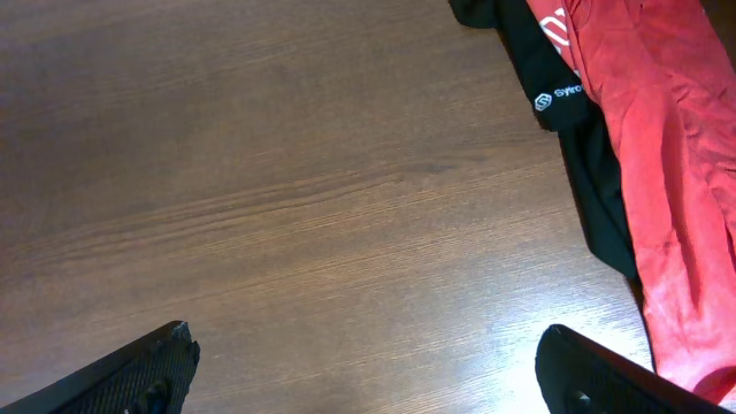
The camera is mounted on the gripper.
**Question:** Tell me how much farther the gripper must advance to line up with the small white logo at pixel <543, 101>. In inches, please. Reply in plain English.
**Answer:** The approach-axis offset between the TCP and the small white logo at pixel <543, 101> is 14 inches.

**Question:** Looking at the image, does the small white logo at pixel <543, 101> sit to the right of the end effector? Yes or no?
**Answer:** yes

